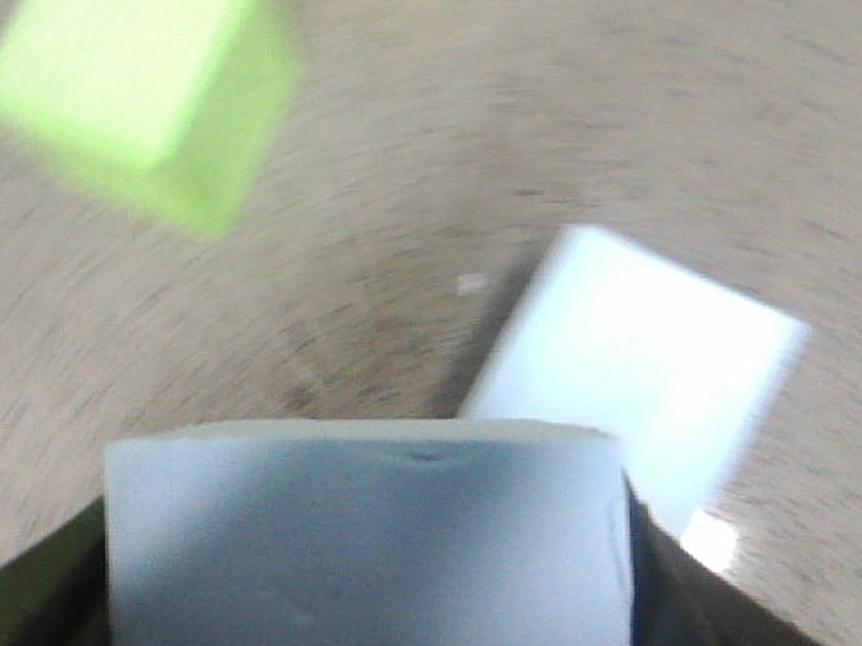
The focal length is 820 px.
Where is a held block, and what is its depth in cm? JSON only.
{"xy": [366, 603], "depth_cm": 8.6}
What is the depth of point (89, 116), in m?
0.225
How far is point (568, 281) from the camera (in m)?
0.199
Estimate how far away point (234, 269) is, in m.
0.276
